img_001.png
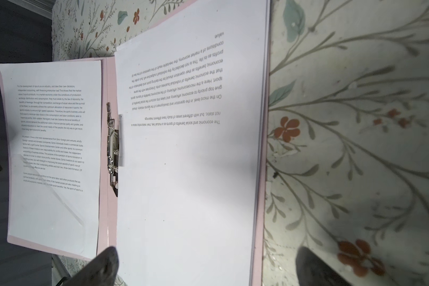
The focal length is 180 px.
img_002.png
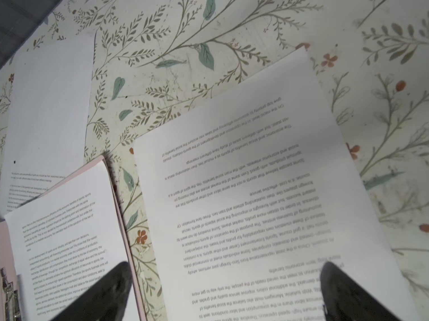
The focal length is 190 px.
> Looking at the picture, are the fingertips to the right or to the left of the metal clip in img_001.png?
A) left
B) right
B
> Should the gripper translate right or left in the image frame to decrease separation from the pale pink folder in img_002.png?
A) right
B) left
B
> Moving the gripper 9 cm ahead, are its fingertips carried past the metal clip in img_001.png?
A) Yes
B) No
B
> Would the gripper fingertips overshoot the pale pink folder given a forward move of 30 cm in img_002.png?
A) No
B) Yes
B
